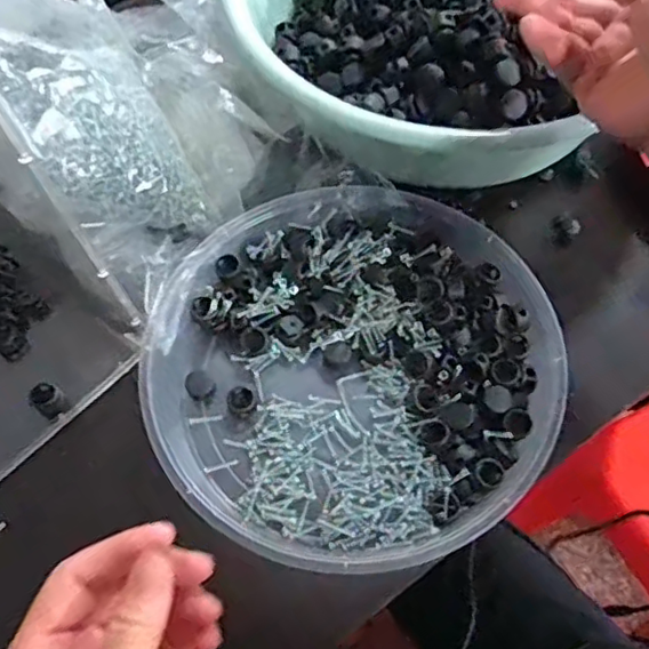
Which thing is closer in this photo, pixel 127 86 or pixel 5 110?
pixel 5 110

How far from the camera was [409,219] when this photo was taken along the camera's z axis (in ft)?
1.451

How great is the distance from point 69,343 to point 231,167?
16.3 centimetres

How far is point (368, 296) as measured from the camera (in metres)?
0.419

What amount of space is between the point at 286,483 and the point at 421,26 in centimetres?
28.8

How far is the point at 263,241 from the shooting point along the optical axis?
17.13 inches

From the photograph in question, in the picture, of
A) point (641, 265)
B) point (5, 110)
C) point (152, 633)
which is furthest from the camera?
point (641, 265)

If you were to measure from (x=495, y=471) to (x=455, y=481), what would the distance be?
0.075ft

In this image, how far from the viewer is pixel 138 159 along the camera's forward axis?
1.330 ft

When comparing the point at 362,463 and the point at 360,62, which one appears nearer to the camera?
the point at 362,463

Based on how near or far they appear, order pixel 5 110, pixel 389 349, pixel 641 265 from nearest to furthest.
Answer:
pixel 5 110 → pixel 389 349 → pixel 641 265

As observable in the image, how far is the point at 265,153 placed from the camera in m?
0.472

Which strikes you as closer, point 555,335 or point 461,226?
point 555,335

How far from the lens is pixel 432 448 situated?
0.375 m

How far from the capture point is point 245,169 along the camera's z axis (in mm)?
465

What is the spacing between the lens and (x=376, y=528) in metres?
0.360

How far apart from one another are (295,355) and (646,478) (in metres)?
0.427

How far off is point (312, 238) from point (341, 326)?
0.210ft

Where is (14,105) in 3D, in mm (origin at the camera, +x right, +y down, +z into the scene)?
(-158, -111, 362)

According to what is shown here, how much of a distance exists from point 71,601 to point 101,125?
0.256 metres

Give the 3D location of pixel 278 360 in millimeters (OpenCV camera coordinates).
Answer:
(-28, 23, 417)

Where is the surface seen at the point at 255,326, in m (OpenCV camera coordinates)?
(-0.042, 0.002, 0.418)

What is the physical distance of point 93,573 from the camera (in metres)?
0.267
